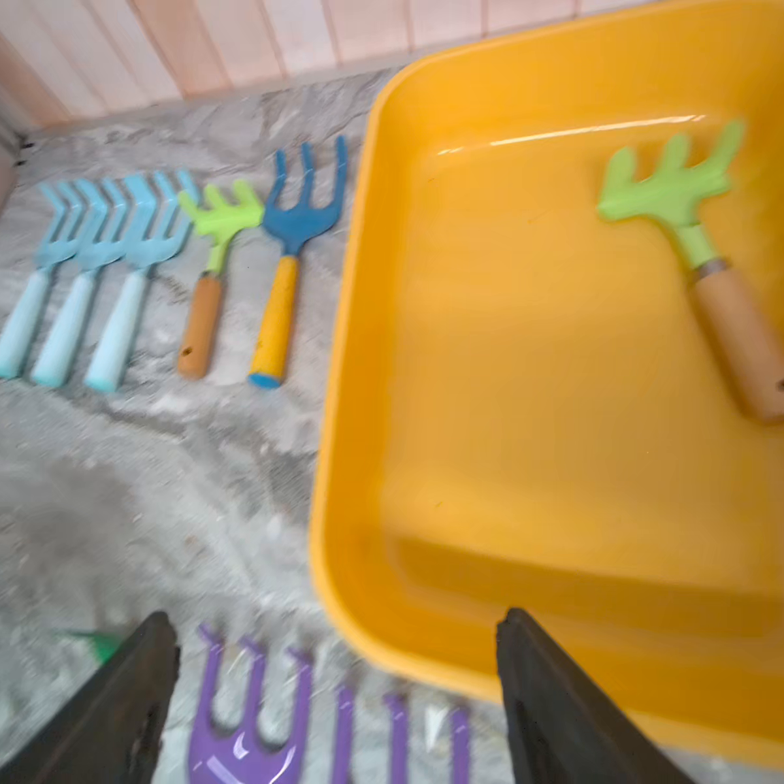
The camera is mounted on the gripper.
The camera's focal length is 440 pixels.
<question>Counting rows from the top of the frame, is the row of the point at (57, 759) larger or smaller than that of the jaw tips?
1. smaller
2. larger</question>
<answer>2</answer>
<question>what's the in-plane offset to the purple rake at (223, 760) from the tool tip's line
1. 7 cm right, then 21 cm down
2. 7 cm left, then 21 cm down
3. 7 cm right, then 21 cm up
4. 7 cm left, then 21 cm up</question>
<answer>2</answer>
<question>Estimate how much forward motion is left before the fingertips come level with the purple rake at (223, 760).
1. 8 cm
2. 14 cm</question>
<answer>1</answer>
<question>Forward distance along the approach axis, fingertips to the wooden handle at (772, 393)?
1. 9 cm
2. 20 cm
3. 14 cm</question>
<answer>3</answer>
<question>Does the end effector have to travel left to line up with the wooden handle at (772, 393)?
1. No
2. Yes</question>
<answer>1</answer>
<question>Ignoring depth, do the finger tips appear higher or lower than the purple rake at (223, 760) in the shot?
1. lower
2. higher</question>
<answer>2</answer>
